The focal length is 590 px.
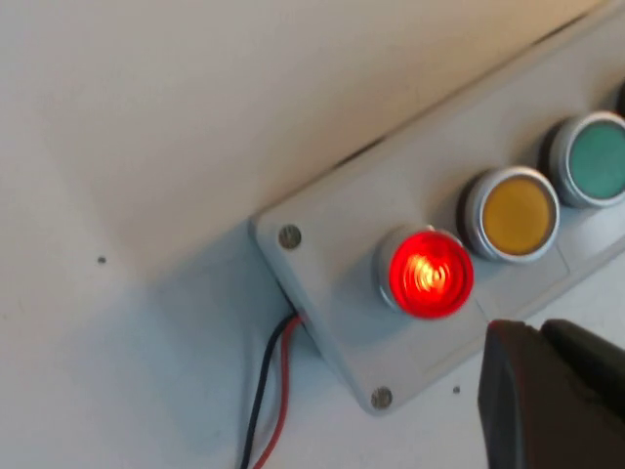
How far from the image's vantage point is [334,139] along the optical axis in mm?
243

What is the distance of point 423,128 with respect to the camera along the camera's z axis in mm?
185

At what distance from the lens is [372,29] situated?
0.242 m

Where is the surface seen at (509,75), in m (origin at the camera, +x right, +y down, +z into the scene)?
(0.065, -0.053, 0.190)

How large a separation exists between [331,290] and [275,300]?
67 mm

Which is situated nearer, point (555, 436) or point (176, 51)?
point (555, 436)

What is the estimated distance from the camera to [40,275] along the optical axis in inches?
8.87

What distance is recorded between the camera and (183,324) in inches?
9.29

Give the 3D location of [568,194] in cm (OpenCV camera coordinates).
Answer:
(8.2, -1.5, 18.7)

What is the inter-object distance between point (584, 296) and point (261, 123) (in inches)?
6.44

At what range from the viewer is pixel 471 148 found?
0.185 metres

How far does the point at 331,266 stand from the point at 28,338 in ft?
0.412

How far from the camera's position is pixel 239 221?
238 millimetres

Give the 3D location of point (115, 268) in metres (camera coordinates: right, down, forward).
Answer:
(-0.074, 0.010, 0.230)

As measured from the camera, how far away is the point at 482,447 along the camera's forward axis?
0.868 ft

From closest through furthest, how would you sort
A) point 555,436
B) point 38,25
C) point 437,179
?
point 555,436 < point 437,179 < point 38,25

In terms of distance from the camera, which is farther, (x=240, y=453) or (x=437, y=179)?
(x=240, y=453)

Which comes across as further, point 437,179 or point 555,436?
point 437,179

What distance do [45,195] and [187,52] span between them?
77 mm

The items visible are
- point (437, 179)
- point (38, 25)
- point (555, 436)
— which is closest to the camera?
point (555, 436)

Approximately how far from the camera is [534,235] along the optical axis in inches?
7.16

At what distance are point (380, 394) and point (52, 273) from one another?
0.131m

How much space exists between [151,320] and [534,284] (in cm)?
14.2
